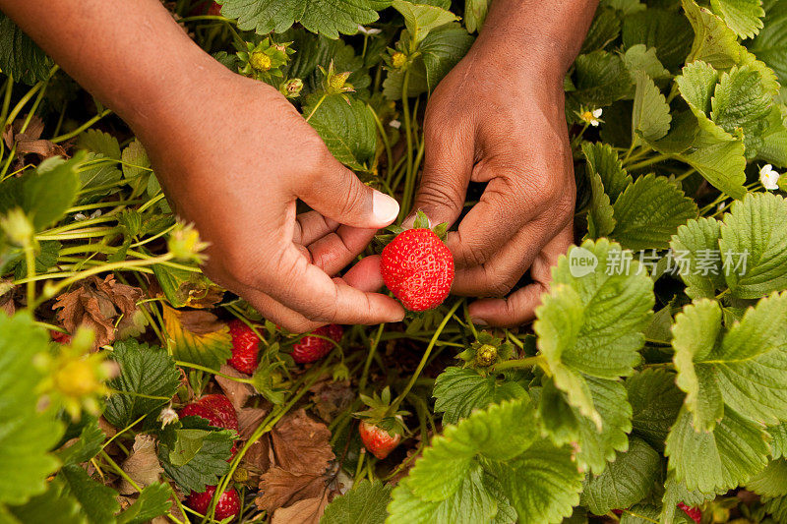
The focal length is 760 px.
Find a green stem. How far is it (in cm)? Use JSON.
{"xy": [423, 359], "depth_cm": 34.4}
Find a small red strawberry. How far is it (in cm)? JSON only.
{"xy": [418, 267], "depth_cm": 29.9}
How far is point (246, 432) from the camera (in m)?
0.383
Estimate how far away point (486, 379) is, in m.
0.324
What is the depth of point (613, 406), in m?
0.280
